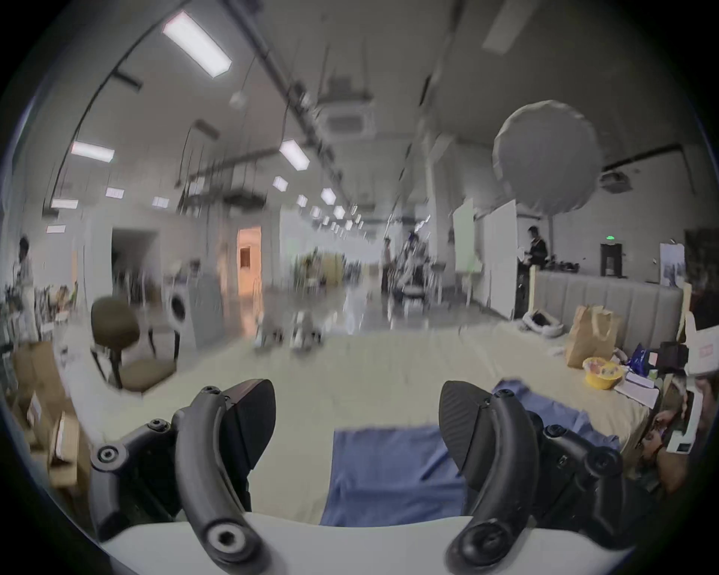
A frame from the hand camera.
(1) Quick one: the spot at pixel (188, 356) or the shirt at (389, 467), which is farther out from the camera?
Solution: The spot at pixel (188, 356) is deeper.
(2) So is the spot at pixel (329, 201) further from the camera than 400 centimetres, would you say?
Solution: yep
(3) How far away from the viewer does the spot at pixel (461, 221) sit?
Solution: Its depth is about 428.0 centimetres.
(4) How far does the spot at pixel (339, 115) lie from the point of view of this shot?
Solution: Close to 264.4 centimetres.
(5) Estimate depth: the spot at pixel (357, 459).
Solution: It's 36.1 centimetres away.
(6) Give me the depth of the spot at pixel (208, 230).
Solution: 629.7 centimetres, roughly.
